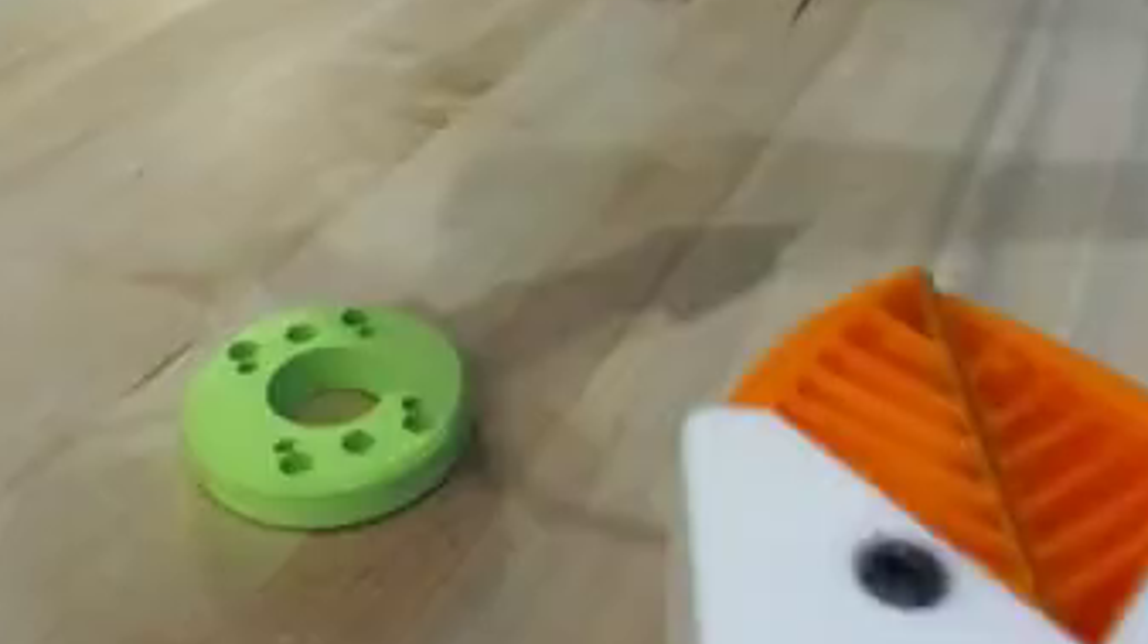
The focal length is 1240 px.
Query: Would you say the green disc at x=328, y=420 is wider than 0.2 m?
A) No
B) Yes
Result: A) No
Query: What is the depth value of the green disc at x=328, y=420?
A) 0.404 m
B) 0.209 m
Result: A) 0.404 m
